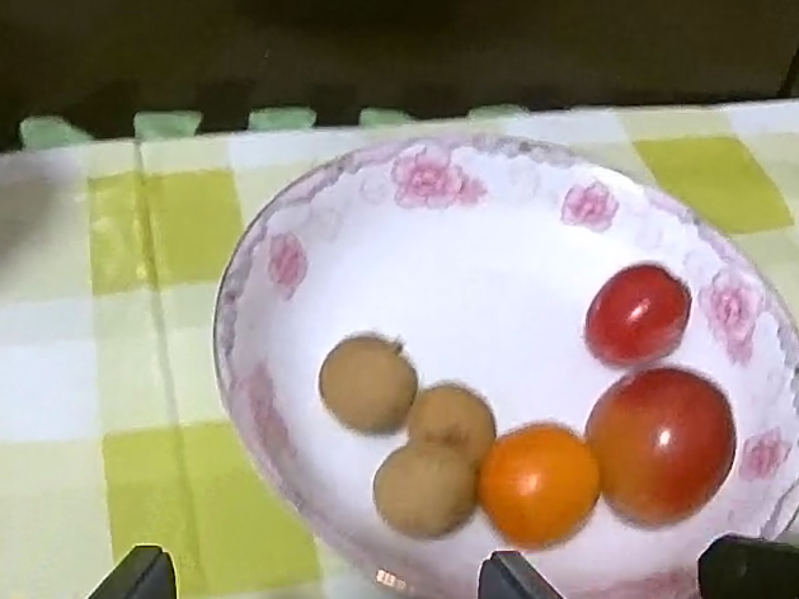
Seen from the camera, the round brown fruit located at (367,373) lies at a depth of 259 mm.
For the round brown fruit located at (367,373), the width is 26 mm.
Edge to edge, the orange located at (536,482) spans 32 mm.
